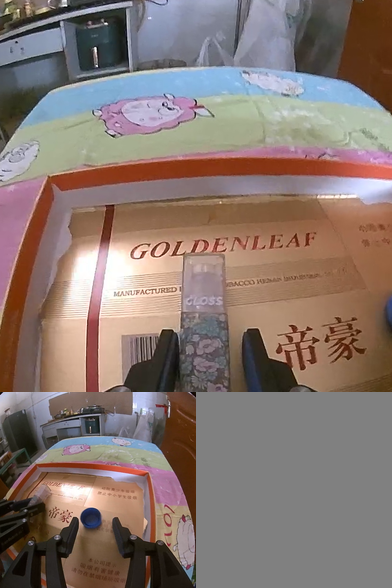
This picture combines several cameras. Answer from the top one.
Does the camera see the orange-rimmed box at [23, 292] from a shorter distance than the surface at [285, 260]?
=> yes
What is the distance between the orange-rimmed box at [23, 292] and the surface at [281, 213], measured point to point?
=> 16.1 centimetres
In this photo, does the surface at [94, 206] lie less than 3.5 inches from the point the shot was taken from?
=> no
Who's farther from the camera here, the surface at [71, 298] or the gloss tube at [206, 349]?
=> the surface at [71, 298]
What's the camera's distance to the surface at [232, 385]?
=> 10.6 centimetres
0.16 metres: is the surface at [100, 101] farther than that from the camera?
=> yes
